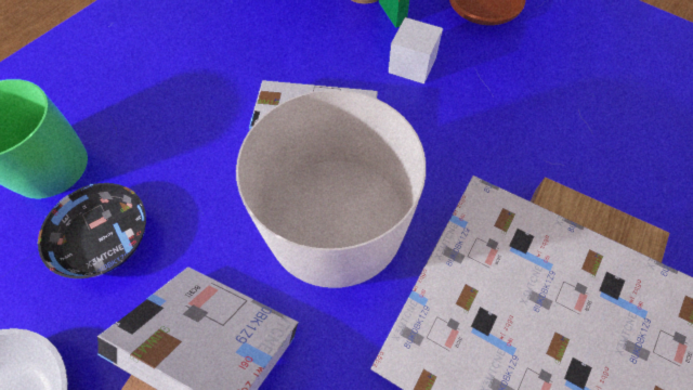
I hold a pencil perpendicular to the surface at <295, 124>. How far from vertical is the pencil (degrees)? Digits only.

87

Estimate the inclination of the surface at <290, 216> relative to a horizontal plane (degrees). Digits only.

0

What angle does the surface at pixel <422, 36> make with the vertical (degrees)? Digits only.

90

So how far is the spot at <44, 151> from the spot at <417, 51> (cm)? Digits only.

28

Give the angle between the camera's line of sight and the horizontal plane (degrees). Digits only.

61

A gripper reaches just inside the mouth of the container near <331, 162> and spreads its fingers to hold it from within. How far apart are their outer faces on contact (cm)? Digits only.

11

